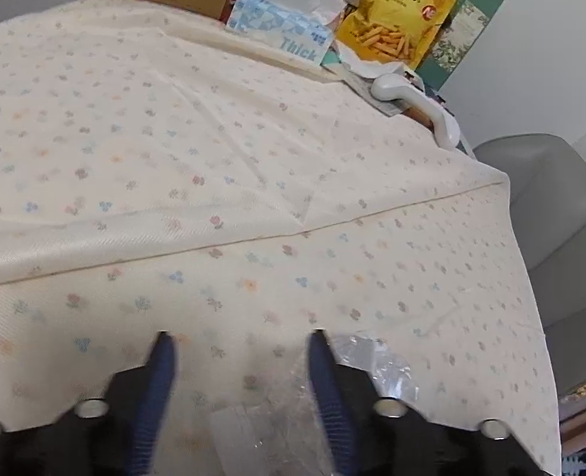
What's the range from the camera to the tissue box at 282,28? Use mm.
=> 417 mm
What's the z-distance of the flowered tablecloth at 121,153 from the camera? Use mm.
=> 205 mm
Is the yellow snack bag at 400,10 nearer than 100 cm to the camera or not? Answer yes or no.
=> Yes
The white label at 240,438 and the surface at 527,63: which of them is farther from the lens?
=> The surface at 527,63
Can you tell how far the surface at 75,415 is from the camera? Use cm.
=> 6.5 cm
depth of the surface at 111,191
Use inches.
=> 7.2 in
